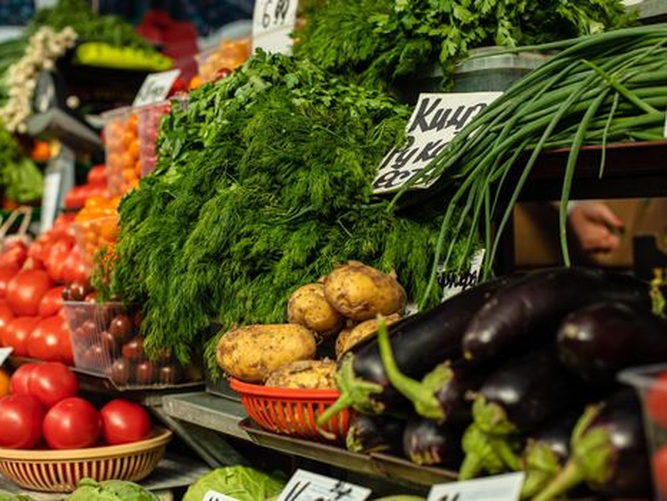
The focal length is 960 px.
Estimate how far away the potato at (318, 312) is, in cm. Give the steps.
Edge pixels: (287, 318), (342, 318)
True size ≈ 10.5 cm
Apparent size = 342 - 287 = 55 px
Depth = focal length · true size / apparent size = 960 · 10.5 / 55 = 183.3 cm
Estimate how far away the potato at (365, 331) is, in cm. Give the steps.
Edge pixels: (335, 353), (399, 313)
True size ≈ 13.6 cm
Apparent size = √((399 - 335)² + (353 - 313)²) = 75 px
Depth = focal length · true size / apparent size = 960 · 13.6 / 75 = 174.1 cm
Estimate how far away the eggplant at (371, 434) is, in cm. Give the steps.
Edge pixels: (347, 433), (402, 435)
True size ≈ 8.5 cm
Apparent size = √((402 - 347)² + (435 - 433)²) = 55 px
Depth = focal length · true size / apparent size = 960 · 8.5 / 55 = 148.4 cm
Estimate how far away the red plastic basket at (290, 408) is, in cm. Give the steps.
Edge pixels: (240, 402), (351, 414)
True size ≈ 18.6 cm
Apparent size = √((351 - 240)² + (414 - 402)²) = 112 px
Depth = focal length · true size / apparent size = 960 · 18.6 / 112 = 159.4 cm
